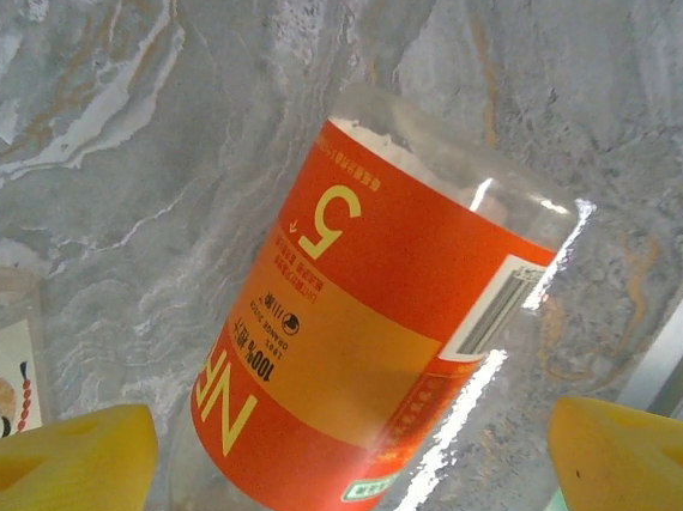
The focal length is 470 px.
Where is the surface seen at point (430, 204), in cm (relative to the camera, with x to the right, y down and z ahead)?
(1.5, -0.9, 8.0)

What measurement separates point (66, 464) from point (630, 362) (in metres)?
0.152

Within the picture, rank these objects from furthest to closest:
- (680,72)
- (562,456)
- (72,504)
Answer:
(680,72) > (562,456) > (72,504)

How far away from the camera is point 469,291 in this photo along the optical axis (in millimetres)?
83

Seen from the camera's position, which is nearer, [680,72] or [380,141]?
[380,141]

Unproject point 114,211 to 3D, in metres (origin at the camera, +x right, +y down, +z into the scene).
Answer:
(-0.074, -0.014, 0.152)

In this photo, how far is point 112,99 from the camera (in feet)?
0.476

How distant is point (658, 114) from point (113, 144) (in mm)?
164

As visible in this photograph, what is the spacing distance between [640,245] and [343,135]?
4.09 inches

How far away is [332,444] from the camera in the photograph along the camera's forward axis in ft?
0.308

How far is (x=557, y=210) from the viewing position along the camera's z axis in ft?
0.451

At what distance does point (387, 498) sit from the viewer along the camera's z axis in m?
0.162

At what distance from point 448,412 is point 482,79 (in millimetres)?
105

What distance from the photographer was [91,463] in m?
0.074

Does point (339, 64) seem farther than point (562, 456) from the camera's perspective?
Yes

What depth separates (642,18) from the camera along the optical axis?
0.414 ft

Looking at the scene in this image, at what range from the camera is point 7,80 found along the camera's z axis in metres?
0.147

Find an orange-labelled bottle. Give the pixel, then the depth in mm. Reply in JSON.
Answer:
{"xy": [369, 342], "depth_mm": 87}
